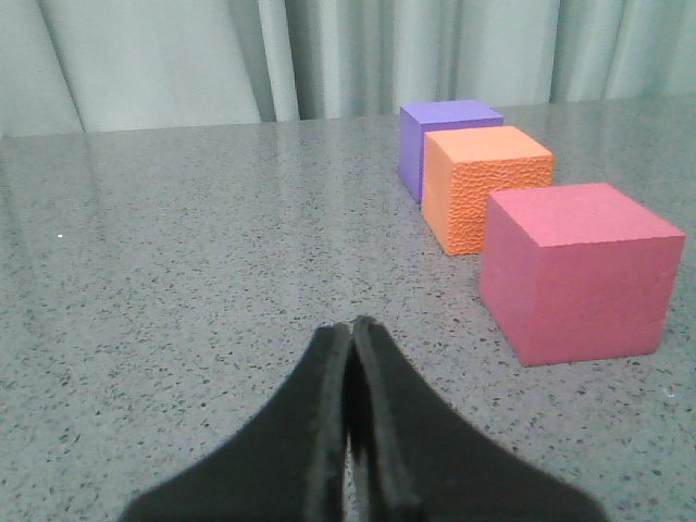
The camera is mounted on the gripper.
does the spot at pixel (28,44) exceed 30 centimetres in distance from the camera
Yes.
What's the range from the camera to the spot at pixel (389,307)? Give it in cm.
27.4 centimetres.
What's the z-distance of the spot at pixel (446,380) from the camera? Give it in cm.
22.5 centimetres.
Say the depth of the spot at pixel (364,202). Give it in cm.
40.1 centimetres.
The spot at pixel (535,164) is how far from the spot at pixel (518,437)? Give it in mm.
160 millimetres.
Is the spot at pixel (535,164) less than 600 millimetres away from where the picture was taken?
Yes.
